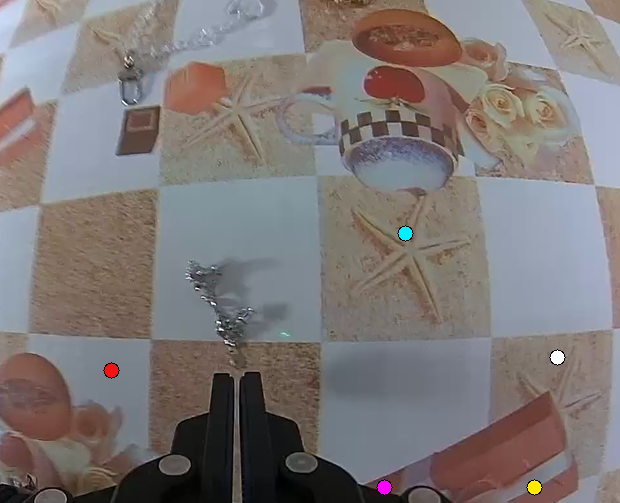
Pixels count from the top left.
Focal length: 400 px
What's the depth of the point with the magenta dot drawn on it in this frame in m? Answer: 0.132 m.
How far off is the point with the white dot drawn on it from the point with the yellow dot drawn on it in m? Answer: 0.055 m.
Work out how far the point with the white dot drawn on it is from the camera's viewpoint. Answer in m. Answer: 0.140 m.
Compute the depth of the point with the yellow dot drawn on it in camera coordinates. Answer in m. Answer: 0.127 m.
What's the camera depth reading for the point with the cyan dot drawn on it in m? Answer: 0.153 m.
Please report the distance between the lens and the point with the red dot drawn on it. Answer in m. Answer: 0.145 m.
